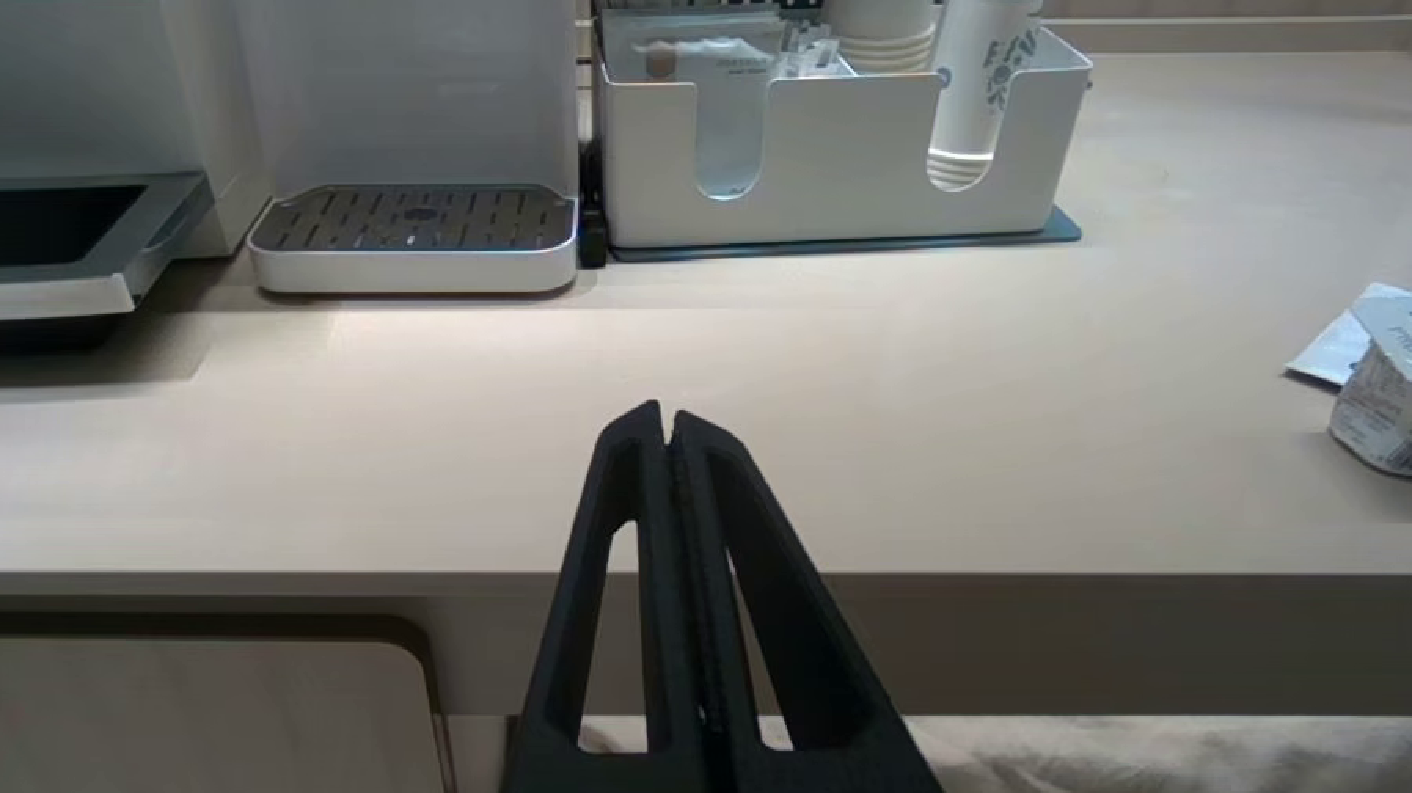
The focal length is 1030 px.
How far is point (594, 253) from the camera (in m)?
0.613
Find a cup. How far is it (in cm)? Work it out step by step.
Position in the image: (987, 44)
Edge pixels: (935, 56), (1016, 72)
Size in pixels = sqrt((1016 - 935)^2 + (72 - 56)^2) = 83 px
Actual size: about 4.6 cm
Depth = focal length * actual size / size in pixels = 1030 * 4.6 / 83 = 57.1 cm
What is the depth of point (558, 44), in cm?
57.8
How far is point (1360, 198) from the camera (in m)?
0.679
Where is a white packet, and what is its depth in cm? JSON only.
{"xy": [1327, 361], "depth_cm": 51.4}
